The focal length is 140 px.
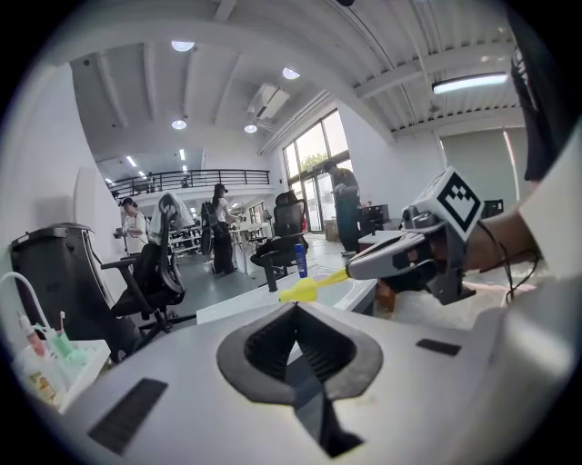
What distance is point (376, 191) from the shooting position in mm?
3086

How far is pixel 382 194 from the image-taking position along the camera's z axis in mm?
2997

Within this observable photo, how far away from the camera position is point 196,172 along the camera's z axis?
4587mm

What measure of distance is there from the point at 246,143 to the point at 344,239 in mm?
6207

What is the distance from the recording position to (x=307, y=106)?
135.52 inches

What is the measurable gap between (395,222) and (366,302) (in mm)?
2892

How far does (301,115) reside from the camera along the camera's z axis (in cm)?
388.5

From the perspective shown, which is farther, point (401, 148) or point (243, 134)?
point (243, 134)

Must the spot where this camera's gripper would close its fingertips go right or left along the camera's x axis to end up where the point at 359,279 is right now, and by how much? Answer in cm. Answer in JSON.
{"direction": "right", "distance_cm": 7.6}

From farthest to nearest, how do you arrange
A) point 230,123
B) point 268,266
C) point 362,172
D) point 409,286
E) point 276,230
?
1. point 230,123
2. point 362,172
3. point 276,230
4. point 268,266
5. point 409,286

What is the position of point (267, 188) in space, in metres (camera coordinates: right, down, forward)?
(-1.217, -2.204, 6.478)

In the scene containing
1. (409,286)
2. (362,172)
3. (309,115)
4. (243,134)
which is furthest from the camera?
(243,134)

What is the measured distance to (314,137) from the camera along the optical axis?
14.411 feet

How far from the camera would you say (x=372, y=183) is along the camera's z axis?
312.4 cm

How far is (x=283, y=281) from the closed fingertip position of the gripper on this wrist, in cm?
62.8

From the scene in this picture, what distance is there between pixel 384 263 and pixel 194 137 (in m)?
6.923

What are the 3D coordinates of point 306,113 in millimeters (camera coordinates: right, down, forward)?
(482, -4086, 3750)

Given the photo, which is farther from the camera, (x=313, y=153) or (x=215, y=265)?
(x=313, y=153)

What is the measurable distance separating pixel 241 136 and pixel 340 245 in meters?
6.247

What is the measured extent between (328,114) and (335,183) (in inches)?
140.13

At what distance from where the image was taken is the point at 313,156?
182.81 inches

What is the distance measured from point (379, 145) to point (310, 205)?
3.059m

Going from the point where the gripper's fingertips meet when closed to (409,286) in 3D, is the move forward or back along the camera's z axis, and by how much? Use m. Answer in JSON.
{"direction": "forward", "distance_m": 0.042}

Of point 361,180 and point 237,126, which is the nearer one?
point 361,180

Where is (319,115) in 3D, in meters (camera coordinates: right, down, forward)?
(0.950, -4.155, 3.910)

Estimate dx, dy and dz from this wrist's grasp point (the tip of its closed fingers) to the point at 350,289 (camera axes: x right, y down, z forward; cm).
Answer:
(24.5, 19.3, 44.0)

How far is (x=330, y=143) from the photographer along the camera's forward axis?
4.015m
